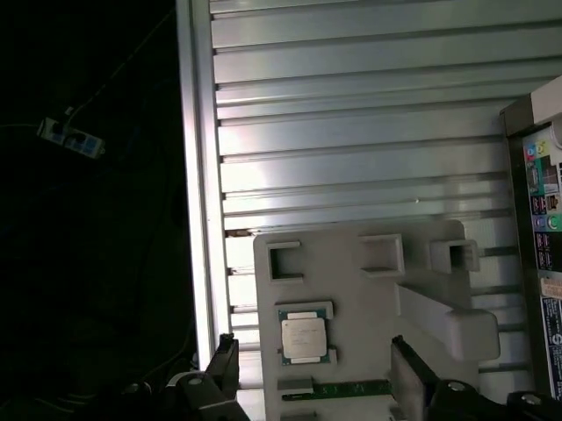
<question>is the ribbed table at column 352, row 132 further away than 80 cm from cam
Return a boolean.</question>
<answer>False</answer>
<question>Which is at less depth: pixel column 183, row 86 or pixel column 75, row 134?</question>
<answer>pixel column 183, row 86</answer>
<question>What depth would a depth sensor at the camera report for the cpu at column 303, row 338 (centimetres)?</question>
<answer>33.7</answer>
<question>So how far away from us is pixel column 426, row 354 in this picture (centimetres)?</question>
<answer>34.7</answer>
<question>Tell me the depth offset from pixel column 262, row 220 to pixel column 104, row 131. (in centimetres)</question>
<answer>81.7</answer>
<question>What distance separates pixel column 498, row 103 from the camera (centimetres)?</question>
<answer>36.0</answer>
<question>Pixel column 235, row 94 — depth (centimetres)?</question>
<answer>37.1</answer>
